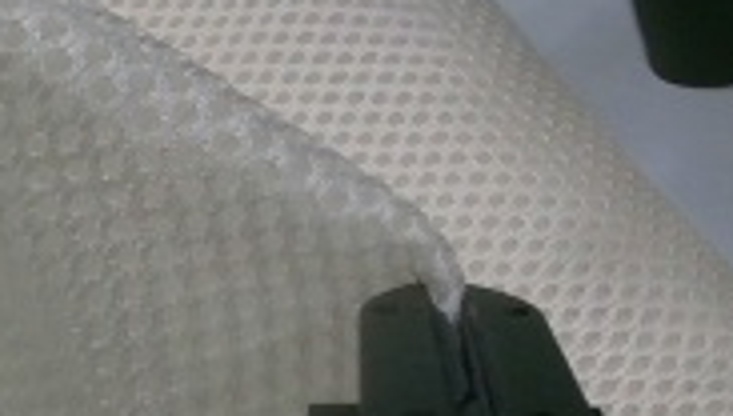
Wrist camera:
- camera range to pixel column 466, row 378: 9.1 centimetres.
- more distant of pixel column 402, row 54 / pixel column 662, row 402: Pixel column 402, row 54.
- distant one of pixel column 686, row 310, pixel column 30, row 190: Pixel column 686, row 310.
- d(pixel column 30, row 190, pixel column 402, row 54): 7.8 centimetres.
- estimated depth of pixel column 194, row 314: 10.9 centimetres.
- depth of pixel column 130, row 78: 10.9 centimetres.
